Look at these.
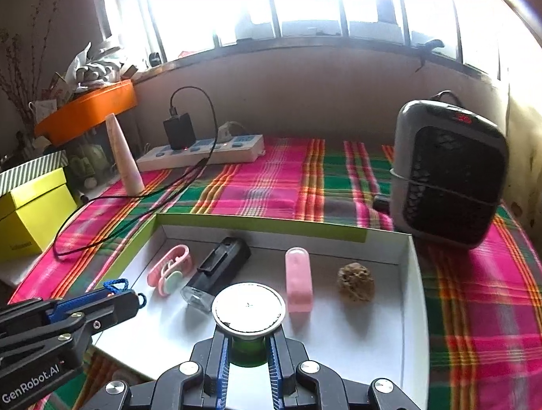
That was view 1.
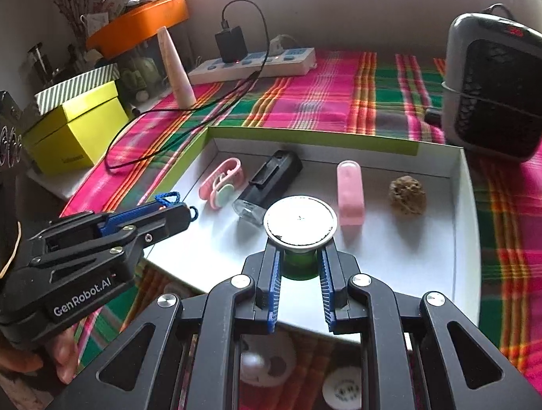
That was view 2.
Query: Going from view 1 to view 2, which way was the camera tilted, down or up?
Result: Down.
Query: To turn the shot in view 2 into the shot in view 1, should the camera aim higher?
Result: Yes.
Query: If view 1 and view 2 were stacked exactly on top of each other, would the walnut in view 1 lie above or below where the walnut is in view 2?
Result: Below.
